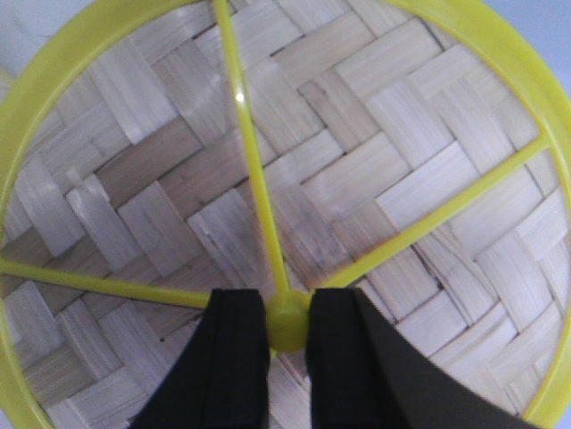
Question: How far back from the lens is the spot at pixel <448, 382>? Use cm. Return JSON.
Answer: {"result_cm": 7.6}

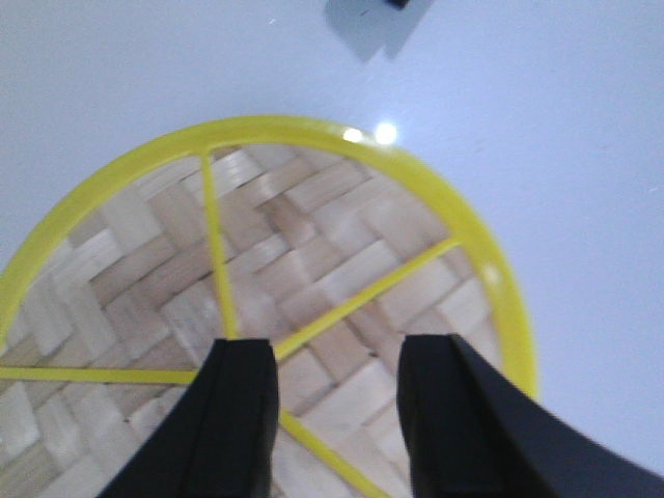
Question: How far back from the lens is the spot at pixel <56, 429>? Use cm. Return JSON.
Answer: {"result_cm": 17.1}

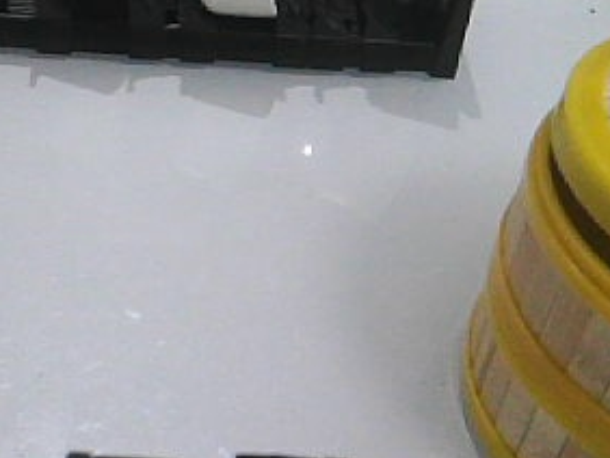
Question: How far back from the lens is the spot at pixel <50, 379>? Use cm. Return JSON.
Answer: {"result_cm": 48.8}

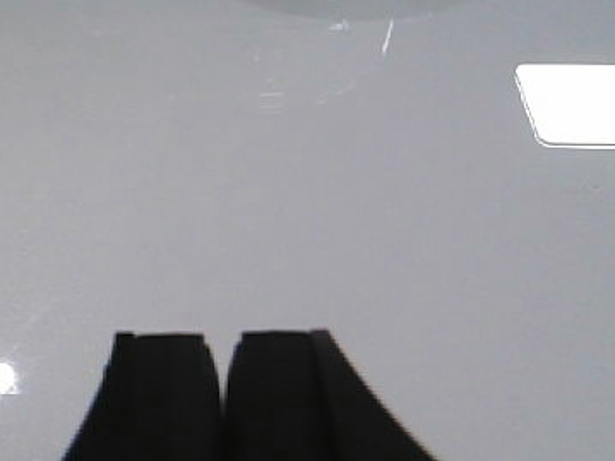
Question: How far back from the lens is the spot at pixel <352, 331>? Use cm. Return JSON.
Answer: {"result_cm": 34.7}

